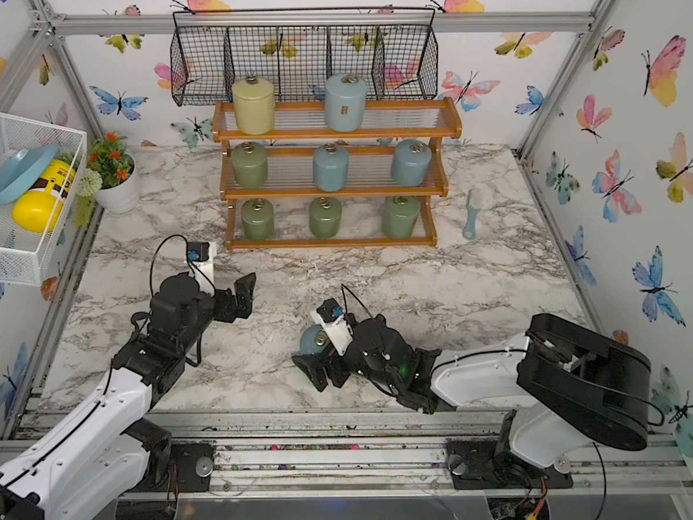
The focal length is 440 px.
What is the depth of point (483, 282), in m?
0.992
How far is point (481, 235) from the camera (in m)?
1.065
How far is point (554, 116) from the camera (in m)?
1.131
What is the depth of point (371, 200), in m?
1.134
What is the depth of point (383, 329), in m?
0.673
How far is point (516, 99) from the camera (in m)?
1.139
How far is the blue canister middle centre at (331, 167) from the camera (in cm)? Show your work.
True size ≈ 10.5 cm
Opposite edges: (331, 143), (331, 191)
Apparent size = 191 − 143 = 48 px
Distance from the camera = focal length × true size / apparent size = 440 × 10.5 / 48 = 96.2 cm
